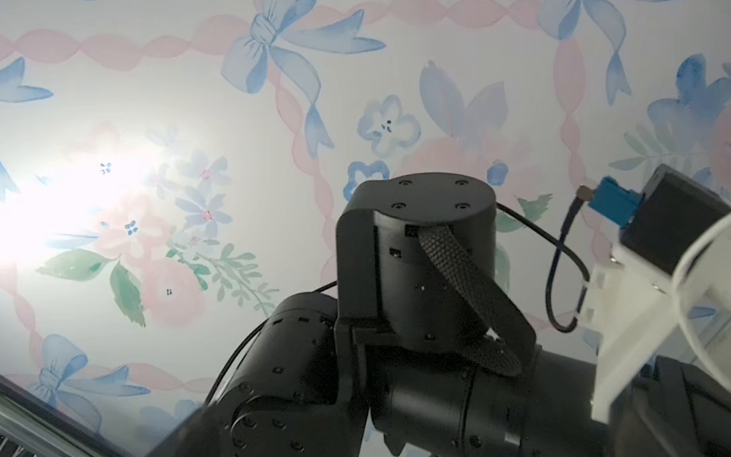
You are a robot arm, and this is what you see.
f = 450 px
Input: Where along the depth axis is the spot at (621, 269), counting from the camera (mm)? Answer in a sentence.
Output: The distance from the camera to the spot at (621, 269) is 176 millimetres.
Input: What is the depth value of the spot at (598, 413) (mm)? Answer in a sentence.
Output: The z-distance from the camera to the spot at (598, 413) is 179 millimetres.
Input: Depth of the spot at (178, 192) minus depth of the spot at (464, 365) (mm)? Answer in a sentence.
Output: Seen from the camera, the spot at (178, 192) lies further off than the spot at (464, 365) by about 384 millimetres.
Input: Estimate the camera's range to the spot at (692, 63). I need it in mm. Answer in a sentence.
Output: The range from the camera to the spot at (692, 63) is 499 millimetres.
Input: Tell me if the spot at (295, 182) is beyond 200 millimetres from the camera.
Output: yes
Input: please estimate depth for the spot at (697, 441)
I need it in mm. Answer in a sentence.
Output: The z-distance from the camera to the spot at (697, 441) is 160 millimetres.
